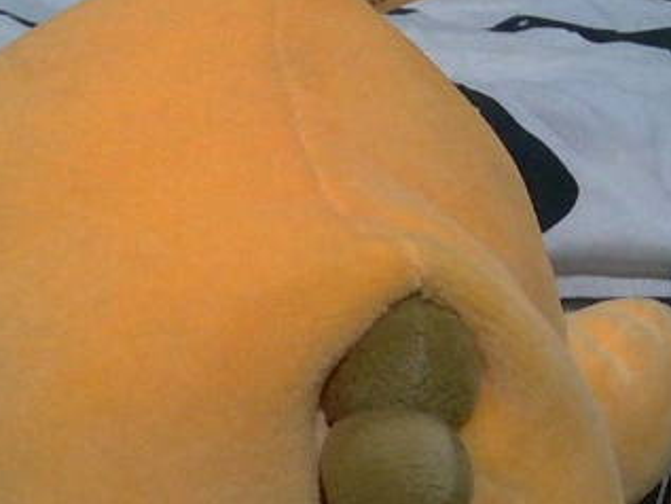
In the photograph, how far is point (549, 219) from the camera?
0.236 metres

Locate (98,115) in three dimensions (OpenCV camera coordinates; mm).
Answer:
(-36, -20, 128)

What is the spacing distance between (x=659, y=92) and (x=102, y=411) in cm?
24.7

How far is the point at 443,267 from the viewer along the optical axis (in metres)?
0.100

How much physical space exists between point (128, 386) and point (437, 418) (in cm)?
3.5

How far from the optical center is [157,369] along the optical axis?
9.5cm

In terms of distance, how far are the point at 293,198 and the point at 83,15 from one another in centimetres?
7.1

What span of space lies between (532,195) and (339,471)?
172mm

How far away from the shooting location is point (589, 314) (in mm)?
171

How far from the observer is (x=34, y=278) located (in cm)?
11.0

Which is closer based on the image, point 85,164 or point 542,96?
point 85,164

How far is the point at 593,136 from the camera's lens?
26.3 cm

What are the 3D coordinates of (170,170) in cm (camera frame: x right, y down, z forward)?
(-2.2, -1.1, 11.5)

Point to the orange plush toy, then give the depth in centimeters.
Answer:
(157, 356), 9.5 centimeters

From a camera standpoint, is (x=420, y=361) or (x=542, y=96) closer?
(x=420, y=361)

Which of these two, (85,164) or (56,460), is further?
(85,164)

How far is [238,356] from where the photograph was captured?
9.4 cm

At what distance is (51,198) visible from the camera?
0.118 m
